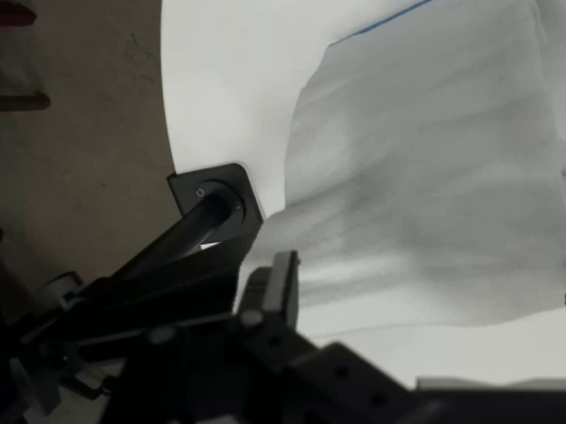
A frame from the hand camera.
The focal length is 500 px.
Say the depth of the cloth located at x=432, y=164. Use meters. 0.193 m
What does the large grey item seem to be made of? It seems to be made of fabric.
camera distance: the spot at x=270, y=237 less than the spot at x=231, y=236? Yes
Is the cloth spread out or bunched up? It is spread out mostly flat, with some wrinkles.
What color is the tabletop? The tabletop is white.
